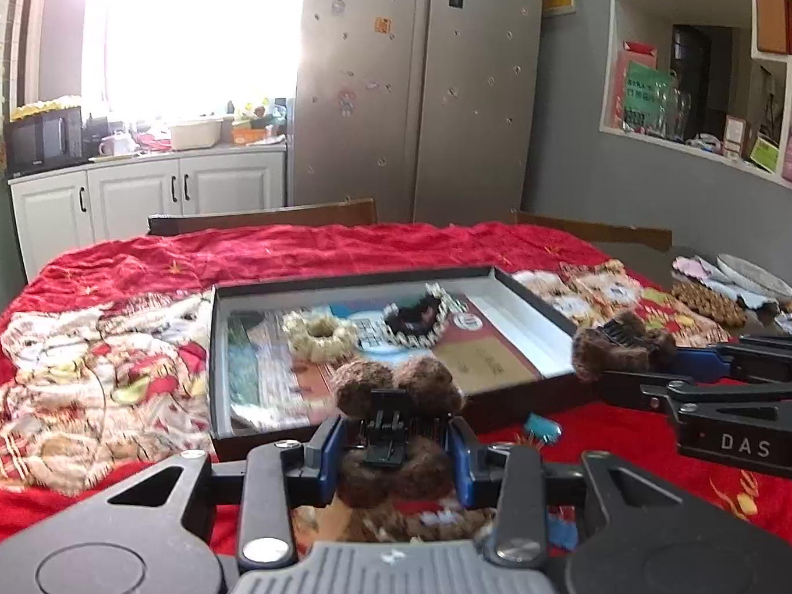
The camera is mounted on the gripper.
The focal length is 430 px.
gripper opening for the cream scrunchie located at column 319, row 338: 0.06m
the tray located at column 504, row 348 depth (from camera): 0.40m
Euclidean the cream scrunchie located at column 319, row 338–the tray located at column 504, row 348: 0.17m
